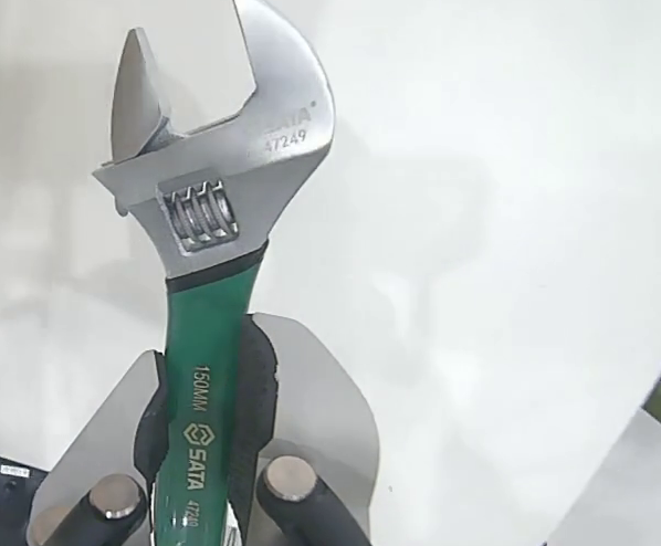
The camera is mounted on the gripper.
**Find the distance between the wrench at <206, 282> and the camera. I need it in metres. A rough figure will do. Tell me briefly.**
It's roughly 0.11 meters from the lens.

**what depth is the point at <98, 312> at
I need it in metres. A rough figure will do. Tell me briefly.**
It's 0.21 meters away.

**Tell me the distance from the viewpoint to the point at <49, 132>. I need it in metres. A rough figure will do. Tell me briefly.**
That's 0.19 meters.

**does the camera sit more than 0.061 meters from the point at <122, 407>
Return a boolean.**
True

